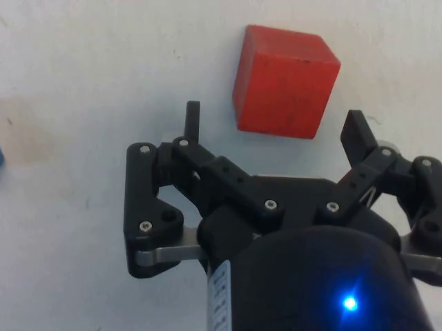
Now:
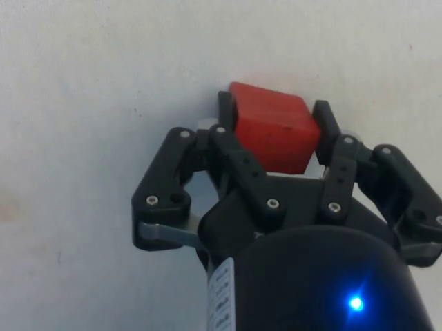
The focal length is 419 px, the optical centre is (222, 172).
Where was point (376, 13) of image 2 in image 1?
out of view
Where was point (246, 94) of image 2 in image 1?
[287, 36]
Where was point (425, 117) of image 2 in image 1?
out of view
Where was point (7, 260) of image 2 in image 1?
[37, 201]
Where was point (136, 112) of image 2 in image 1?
[174, 54]
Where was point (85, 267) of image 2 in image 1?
[112, 214]
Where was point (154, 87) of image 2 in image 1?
[194, 29]
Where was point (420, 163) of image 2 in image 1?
out of view
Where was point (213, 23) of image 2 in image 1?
out of view
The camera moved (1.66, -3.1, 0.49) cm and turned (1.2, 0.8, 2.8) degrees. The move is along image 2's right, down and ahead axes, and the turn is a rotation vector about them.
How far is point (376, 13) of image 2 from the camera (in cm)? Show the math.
Match in image 1: out of view, so can't triangulate
Depth: about 25.0 cm
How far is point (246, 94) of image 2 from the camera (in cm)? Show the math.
Match in image 1: (287, 36)
Lens distortion: small
With the camera's turn undone = (287, 36) rotated by (-1.2, -0.8, -2.8) degrees = (274, 43)
Disparity in y = 43 - 94 = -51 px
Pixels from centre = 43 - 172 = -129 px
Depth = (focal length * move down - pixels from centre * move ahead) / disparity = (419 * (-3.1) - (-129) * 0.49) / (-51) = (-1298.9 - (-63.21)) / (-51) = -1235.69 / (-51) = 24.2 cm
